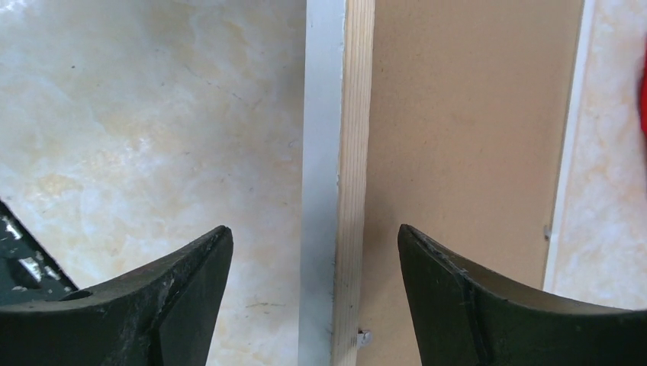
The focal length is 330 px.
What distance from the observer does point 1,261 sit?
0.204 m

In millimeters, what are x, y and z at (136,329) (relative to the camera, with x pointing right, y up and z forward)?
(-41, -31, 71)

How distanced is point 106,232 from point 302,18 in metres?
0.205

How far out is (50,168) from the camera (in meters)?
0.206

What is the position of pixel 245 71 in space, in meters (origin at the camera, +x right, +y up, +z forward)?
(-0.056, 0.082, 0.235)

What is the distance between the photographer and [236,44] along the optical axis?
231 mm

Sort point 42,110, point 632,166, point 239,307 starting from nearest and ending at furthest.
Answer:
point 42,110 → point 239,307 → point 632,166

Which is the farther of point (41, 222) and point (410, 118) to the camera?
point (41, 222)

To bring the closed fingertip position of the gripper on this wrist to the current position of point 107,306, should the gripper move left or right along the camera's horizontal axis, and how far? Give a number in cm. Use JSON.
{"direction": "left", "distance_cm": 3.7}

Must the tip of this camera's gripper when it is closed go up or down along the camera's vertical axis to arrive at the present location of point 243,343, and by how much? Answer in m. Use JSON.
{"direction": "down", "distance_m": 0.108}

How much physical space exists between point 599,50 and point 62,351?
478 mm

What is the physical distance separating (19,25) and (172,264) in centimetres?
20.1

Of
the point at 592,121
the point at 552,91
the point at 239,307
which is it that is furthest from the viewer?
the point at 592,121

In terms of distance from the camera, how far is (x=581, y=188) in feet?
1.223

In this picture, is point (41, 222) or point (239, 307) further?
point (239, 307)

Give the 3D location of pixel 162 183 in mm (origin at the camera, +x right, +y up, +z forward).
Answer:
(-112, 1, 229)

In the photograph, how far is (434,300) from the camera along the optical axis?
0.102 meters

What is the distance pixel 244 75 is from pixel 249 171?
0.225 feet

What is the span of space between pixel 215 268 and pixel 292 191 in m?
0.141

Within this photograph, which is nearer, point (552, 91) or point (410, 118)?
point (410, 118)

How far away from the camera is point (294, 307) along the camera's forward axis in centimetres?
27.6

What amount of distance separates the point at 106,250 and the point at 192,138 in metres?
0.096

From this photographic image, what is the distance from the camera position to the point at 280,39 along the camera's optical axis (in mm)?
239

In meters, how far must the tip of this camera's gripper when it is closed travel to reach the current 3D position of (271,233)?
0.118

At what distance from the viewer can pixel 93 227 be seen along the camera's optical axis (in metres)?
0.219

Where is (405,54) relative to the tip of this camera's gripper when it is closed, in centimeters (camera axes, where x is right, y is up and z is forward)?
(4.6, 8.8, 2.2)

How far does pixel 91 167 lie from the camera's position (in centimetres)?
21.3
